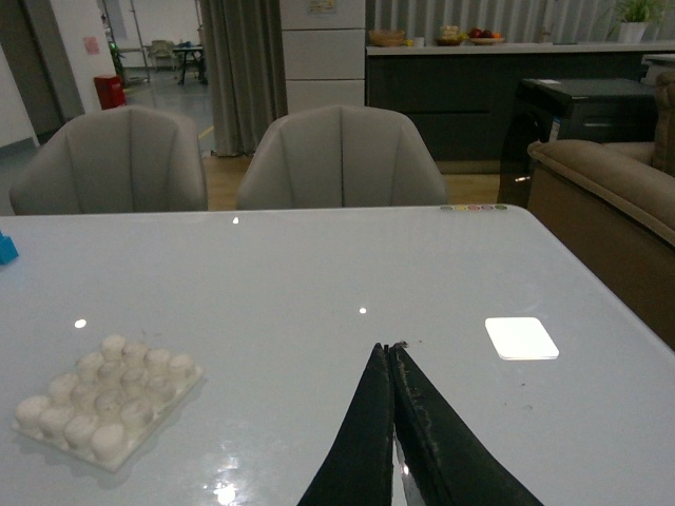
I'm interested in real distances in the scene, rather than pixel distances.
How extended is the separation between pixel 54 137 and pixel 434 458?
1.22 metres

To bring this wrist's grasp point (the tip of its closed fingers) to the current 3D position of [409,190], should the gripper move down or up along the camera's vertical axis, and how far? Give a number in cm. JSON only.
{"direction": "up", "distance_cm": 17.7}

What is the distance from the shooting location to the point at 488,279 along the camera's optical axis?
25.08 inches

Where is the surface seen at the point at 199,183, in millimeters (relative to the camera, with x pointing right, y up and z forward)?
(-320, 171, 967)

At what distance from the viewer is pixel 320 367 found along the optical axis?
0.48 m

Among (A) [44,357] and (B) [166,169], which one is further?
(B) [166,169]

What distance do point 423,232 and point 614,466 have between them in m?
0.48

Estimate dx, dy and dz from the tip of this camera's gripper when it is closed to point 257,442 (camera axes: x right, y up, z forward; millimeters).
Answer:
(-83, -149, 289)

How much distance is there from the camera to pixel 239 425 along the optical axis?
1.333 feet

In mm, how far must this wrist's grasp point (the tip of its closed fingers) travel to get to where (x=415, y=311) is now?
482

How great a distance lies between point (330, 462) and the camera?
0.07 m

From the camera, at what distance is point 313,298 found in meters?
0.60

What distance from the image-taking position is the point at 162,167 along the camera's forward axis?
3.238 ft

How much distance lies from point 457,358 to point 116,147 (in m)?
0.93

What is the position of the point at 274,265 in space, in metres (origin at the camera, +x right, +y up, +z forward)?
(-0.104, -0.011, 0.688)

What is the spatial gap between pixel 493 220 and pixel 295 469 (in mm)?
622

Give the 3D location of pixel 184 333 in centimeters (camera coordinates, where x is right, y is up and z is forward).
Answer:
(-19.6, -9.6, 53.1)

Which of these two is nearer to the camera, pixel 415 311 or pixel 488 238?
pixel 415 311

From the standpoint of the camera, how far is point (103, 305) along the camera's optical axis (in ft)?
1.95

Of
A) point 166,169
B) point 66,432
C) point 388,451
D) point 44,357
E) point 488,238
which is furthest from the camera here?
point 166,169

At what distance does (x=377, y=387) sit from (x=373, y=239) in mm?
685

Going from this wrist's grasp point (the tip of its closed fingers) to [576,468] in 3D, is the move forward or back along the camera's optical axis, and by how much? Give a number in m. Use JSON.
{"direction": "forward", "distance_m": 0.268}

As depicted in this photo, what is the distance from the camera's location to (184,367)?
442mm

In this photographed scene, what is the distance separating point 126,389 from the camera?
41.1 centimetres

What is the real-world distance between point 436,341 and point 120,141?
88.8cm

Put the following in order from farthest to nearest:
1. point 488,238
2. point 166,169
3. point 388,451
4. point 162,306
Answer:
1. point 166,169
2. point 488,238
3. point 162,306
4. point 388,451

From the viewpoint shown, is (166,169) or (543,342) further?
(166,169)
